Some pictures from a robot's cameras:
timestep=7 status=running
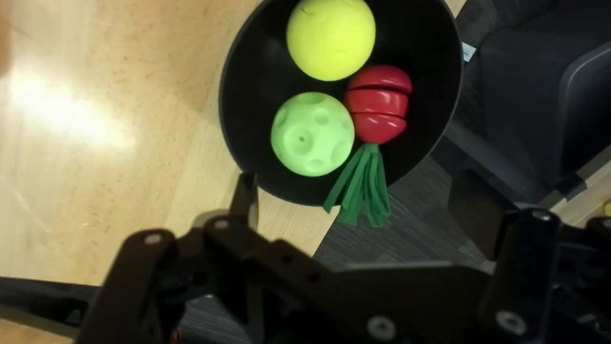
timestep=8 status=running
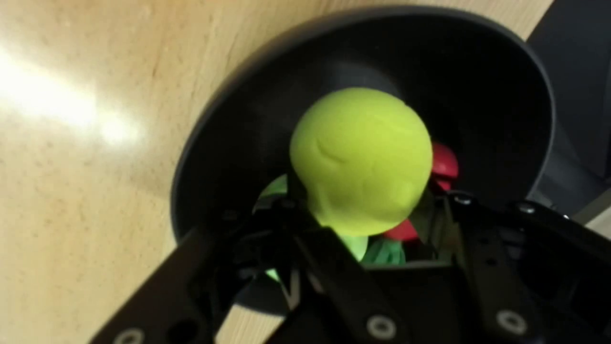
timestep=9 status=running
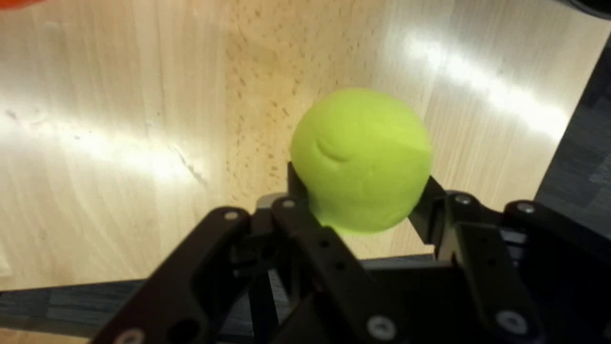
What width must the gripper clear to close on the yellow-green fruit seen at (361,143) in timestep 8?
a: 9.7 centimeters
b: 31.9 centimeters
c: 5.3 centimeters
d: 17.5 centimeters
c: 5.3 centimeters
